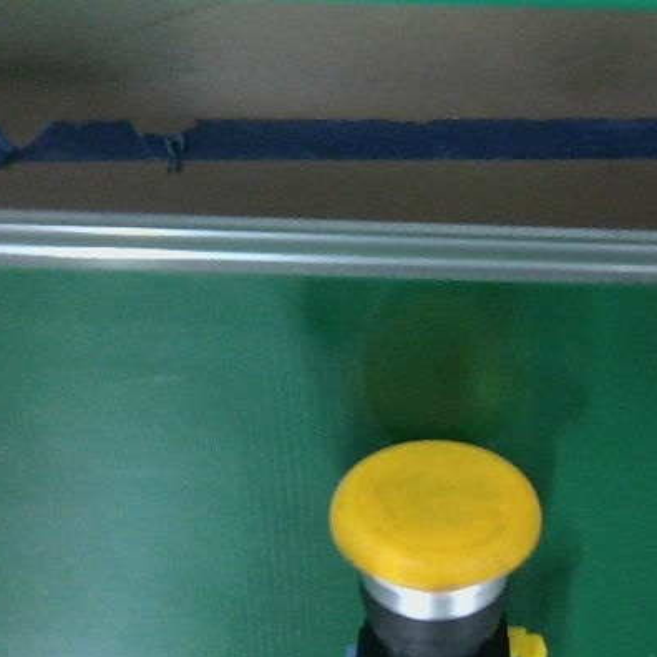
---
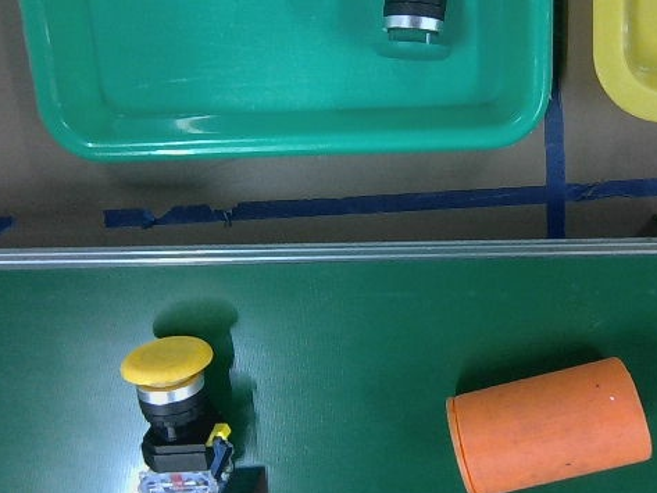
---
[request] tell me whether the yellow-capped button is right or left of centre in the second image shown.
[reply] Left
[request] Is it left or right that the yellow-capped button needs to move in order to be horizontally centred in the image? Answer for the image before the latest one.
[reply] Left
